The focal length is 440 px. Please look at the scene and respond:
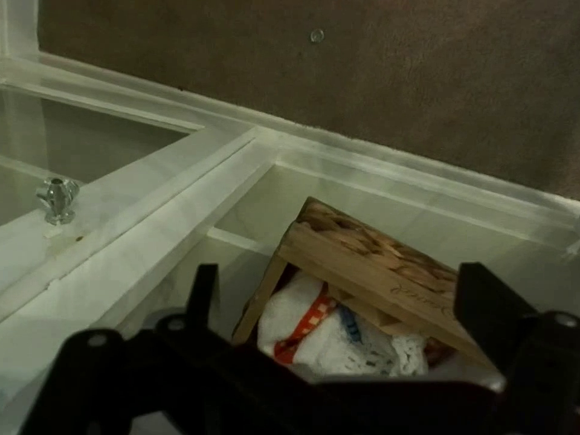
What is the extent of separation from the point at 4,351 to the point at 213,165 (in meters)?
0.370

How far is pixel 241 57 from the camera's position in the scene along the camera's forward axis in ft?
2.707

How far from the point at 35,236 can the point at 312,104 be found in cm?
60.0

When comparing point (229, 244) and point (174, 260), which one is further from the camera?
point (229, 244)

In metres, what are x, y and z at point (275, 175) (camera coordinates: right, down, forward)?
(-0.025, -0.071, 0.755)

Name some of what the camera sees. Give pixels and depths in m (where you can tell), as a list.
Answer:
- red-and-white checked band (312, 327)
- clear faceted knob (58, 202)
- wood-framed wicker basket (375, 265): 0.353 m

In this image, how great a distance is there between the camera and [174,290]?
0.510 meters

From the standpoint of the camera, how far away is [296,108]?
0.836 metres

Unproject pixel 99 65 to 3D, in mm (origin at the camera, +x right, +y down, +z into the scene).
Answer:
(-399, -318, 902)

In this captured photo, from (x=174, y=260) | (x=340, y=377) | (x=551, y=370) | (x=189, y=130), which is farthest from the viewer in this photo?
(x=189, y=130)

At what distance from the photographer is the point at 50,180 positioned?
0.335m

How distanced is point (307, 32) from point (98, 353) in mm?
771

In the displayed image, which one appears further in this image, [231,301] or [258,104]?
[258,104]

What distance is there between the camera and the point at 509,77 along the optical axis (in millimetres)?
727

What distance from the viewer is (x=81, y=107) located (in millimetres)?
755

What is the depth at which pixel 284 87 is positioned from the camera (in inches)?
32.58

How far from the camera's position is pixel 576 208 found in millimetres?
739

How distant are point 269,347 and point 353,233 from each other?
124 millimetres
